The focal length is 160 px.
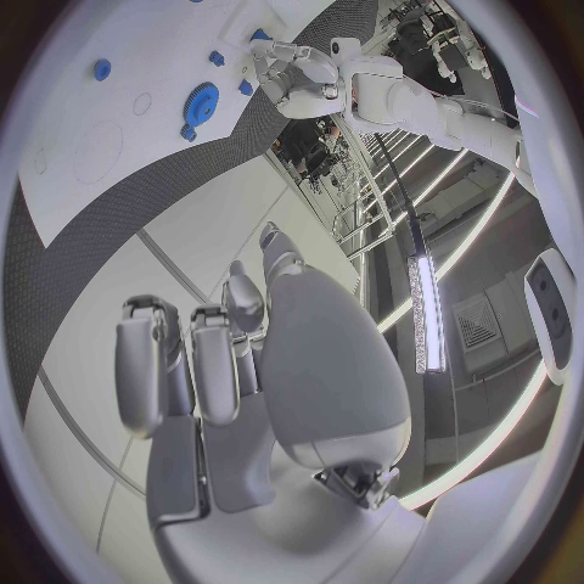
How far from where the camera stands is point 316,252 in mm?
1318

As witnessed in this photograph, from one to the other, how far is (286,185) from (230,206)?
1.620ft

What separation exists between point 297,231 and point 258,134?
33.75 inches

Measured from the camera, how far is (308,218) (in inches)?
50.39

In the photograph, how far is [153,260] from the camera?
2.292ft

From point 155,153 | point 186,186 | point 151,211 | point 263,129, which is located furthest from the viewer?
point 263,129

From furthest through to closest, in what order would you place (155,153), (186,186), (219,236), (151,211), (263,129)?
(219,236) > (263,129) > (186,186) > (151,211) > (155,153)

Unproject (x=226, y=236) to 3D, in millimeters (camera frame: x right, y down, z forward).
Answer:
(-378, -281, 991)

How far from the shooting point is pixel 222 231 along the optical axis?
0.97 metres

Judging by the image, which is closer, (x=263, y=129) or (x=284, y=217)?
(x=263, y=129)

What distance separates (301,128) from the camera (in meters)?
1.51

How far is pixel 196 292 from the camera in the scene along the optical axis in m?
0.83

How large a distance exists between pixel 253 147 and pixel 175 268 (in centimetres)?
63.0

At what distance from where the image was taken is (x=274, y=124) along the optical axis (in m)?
0.46

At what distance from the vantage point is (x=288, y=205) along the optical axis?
49.00 inches

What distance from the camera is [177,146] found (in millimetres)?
193

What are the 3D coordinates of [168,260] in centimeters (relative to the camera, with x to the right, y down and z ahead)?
(-63.2, -13.2, 74.9)

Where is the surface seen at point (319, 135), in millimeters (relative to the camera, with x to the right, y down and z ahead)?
(355, -1342, 1453)

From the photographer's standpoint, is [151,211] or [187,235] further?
[187,235]

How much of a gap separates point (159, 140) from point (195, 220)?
0.82m

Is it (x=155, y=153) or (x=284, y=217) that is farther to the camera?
(x=284, y=217)

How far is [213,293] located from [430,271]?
105.2 centimetres

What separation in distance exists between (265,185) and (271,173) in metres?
0.11
